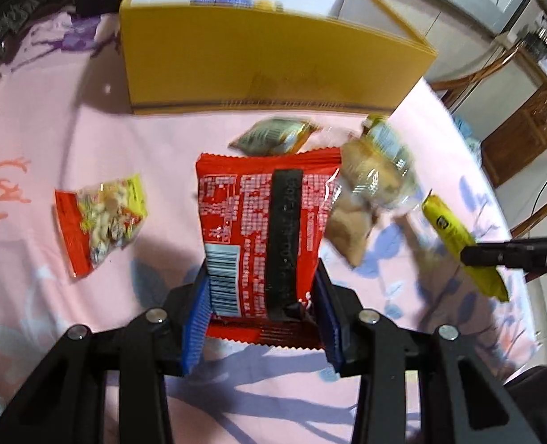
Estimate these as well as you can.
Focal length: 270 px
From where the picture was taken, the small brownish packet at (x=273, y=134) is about 22.1 centimeters away.
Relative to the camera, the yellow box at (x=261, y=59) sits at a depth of 20.6 centimeters.
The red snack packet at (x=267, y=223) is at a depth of 9.8 centimeters.
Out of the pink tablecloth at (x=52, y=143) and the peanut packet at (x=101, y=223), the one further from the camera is the pink tablecloth.
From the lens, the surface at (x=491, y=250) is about 17.1 centimeters away.
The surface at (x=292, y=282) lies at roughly 9.6 centimeters from the camera.
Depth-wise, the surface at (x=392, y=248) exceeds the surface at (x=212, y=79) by 3.3 centimeters.
